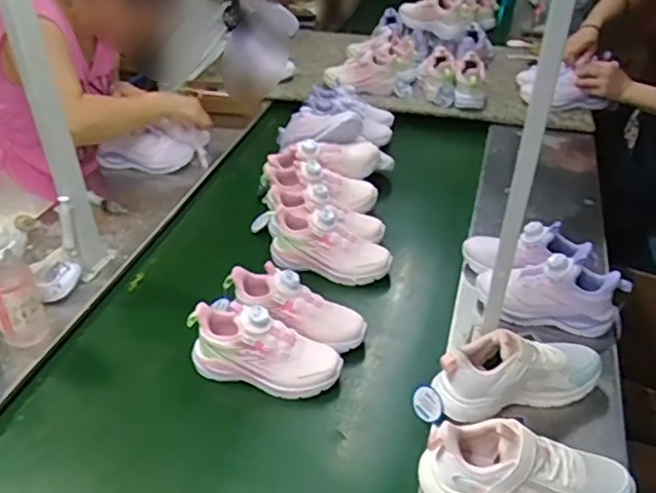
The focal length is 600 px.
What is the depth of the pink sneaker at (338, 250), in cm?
104.6
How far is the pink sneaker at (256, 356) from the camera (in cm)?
86.5
